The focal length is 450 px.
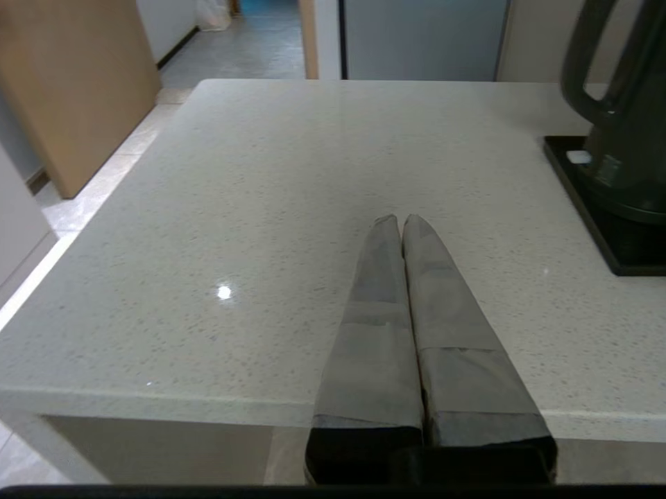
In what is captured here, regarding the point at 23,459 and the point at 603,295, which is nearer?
the point at 603,295

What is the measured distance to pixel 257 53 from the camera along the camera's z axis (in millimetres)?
2843

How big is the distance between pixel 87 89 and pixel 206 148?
1.618 metres

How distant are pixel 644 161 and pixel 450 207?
0.195 m

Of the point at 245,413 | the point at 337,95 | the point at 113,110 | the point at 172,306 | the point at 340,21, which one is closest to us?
the point at 245,413

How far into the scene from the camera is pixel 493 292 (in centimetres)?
40.6

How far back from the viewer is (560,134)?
59.9cm

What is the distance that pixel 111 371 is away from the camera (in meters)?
0.364

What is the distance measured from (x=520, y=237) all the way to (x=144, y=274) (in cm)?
37.9

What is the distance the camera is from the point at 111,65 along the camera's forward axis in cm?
204.9

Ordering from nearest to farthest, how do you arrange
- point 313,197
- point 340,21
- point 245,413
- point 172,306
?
point 245,413 < point 172,306 < point 313,197 < point 340,21

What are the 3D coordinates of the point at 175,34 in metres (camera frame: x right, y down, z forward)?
(-0.990, -1.348, 2.873)

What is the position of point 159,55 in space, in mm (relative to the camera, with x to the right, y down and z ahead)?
(-1022, -1145, 2698)

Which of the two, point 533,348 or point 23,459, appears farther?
point 23,459

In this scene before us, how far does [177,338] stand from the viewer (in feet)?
1.261

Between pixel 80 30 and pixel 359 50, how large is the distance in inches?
45.10

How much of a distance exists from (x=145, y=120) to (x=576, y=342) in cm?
236.6

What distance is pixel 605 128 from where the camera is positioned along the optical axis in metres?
0.438

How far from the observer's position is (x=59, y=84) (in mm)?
1738

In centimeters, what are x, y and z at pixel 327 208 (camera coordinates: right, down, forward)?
(-0.6, -4.5, 50.5)

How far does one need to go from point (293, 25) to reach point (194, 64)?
2.691ft

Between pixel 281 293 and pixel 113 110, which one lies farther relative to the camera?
pixel 113 110

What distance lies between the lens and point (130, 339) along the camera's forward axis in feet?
1.267
